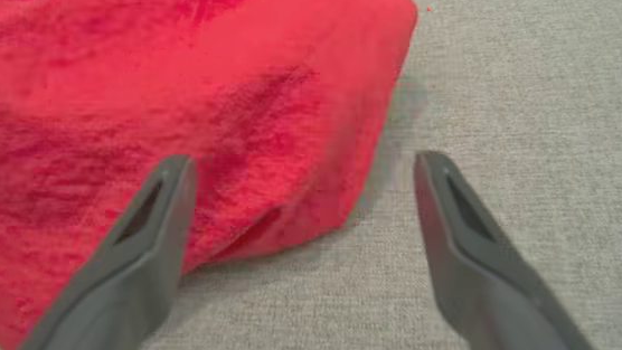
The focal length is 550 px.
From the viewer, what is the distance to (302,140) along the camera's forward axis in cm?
16.9

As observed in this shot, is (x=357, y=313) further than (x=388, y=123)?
No

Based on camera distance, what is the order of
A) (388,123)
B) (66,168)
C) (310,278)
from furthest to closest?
(388,123)
(310,278)
(66,168)

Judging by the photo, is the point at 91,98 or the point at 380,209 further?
the point at 380,209

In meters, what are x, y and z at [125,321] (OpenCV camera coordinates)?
(-0.026, 0.021, 0.078)

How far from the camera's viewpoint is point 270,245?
18.3cm

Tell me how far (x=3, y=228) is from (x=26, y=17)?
2.53 inches

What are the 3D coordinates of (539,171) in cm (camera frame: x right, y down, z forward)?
(8.0, -0.1, 19.8)

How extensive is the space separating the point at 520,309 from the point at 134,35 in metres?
0.140

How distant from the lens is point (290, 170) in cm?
16.8

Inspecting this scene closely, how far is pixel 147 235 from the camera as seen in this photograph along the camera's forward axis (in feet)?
0.285

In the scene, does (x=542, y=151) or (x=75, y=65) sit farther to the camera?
(x=542, y=151)

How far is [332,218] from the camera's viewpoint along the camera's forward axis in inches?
7.44

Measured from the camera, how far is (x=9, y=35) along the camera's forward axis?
15.7 cm

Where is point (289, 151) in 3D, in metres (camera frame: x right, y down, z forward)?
(-0.007, -0.007, 0.168)

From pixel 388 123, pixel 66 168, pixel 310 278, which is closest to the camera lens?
pixel 66 168

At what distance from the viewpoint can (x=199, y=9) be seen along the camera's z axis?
0.176m

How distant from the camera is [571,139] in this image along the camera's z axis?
206 millimetres

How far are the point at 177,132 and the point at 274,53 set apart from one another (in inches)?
1.50

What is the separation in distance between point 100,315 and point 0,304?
0.114 meters

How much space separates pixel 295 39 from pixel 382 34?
3.4cm

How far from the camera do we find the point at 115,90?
163 mm
